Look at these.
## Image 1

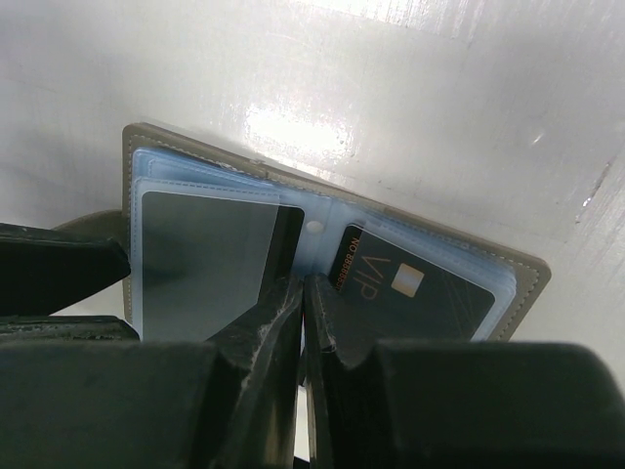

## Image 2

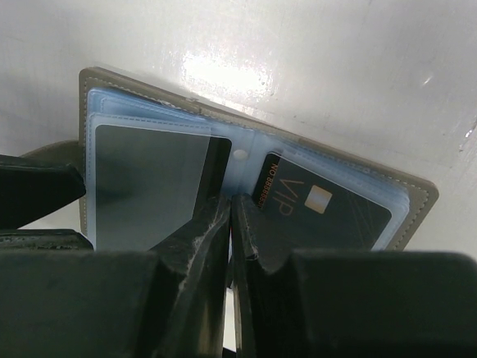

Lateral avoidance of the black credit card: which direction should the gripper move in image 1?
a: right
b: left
b
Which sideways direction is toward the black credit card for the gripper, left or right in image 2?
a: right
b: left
a
